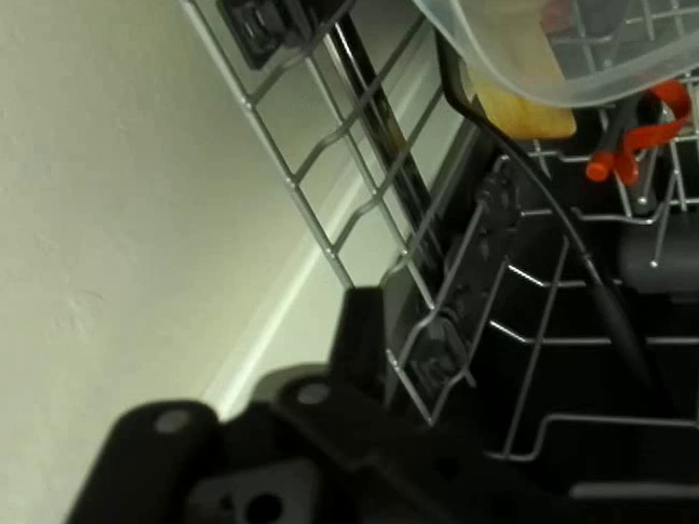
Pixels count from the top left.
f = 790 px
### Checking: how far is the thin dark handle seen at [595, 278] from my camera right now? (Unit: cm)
42.3 centimeters.

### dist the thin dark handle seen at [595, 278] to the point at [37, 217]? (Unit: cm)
28.2 centimeters.

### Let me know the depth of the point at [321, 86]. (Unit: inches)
13.9 inches.

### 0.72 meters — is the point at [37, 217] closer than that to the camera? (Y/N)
Y.

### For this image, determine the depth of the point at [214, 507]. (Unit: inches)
4.4 inches.

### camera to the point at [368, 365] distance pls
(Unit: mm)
129 millimeters.

